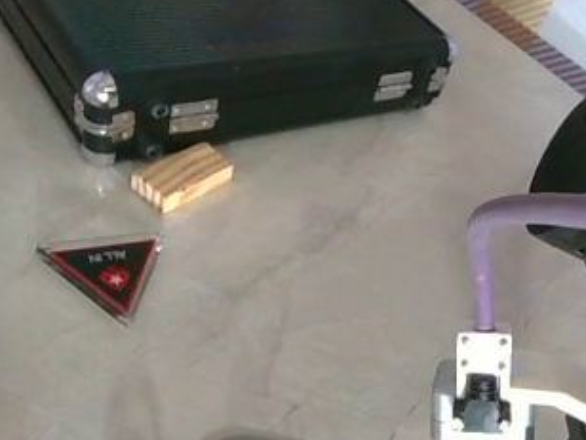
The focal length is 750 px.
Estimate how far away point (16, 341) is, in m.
0.373
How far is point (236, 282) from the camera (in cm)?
44.5
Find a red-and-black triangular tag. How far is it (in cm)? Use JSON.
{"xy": [107, 269], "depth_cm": 41.4}
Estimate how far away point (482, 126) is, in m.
0.655
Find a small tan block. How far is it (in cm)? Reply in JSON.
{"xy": [183, 178], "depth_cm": 47.2}
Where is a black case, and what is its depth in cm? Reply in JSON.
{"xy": [172, 37], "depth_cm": 47.8}
